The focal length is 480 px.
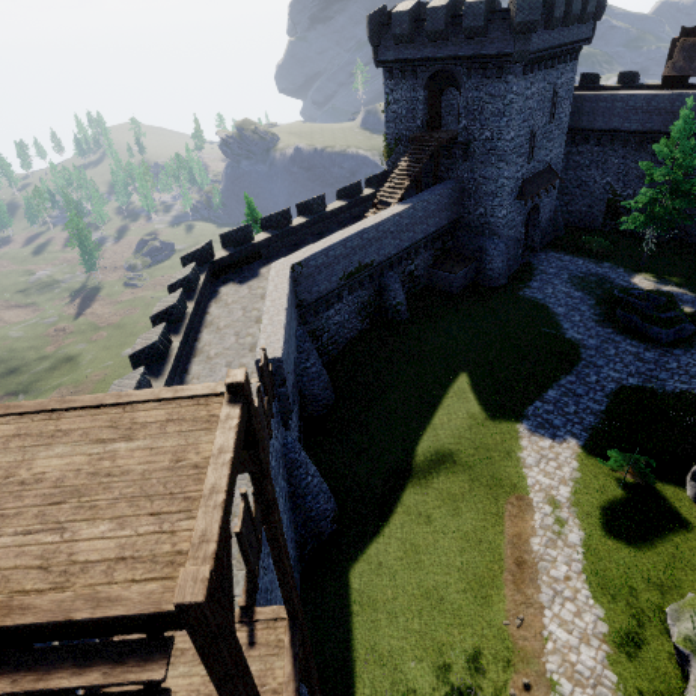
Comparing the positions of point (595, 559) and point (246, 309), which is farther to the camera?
point (246, 309)

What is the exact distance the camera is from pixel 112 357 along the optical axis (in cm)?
7069

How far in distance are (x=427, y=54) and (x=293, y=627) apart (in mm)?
32882

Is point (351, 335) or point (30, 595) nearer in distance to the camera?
point (30, 595)

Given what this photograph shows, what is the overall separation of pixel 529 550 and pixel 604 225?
34.4 meters

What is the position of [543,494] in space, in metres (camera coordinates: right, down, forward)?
(7.71, 5.82, 19.54)

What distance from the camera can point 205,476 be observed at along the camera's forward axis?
208 inches

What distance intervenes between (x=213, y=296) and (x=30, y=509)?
19.5 m

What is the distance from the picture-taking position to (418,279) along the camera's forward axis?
3442 centimetres

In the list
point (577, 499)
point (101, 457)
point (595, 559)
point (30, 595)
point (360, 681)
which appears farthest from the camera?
point (577, 499)

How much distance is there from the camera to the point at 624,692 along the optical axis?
13.7 metres

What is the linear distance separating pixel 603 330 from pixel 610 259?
423 inches

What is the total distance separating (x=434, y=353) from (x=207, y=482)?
79.7 ft

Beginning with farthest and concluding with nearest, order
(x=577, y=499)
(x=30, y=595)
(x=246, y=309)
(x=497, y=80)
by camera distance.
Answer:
(x=497, y=80), (x=246, y=309), (x=577, y=499), (x=30, y=595)

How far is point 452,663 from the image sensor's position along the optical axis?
15578 millimetres

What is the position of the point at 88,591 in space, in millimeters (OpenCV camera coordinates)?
(-2329, 2171, 4229)

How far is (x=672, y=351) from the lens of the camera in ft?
85.2

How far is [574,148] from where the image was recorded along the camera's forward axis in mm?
41353

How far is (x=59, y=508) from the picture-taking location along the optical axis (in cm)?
509

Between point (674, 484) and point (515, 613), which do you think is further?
point (674, 484)

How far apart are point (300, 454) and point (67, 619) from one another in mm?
15141

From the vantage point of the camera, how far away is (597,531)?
704 inches

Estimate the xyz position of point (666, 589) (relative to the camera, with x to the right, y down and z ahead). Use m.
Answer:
(10.19, 7.75, 15.99)
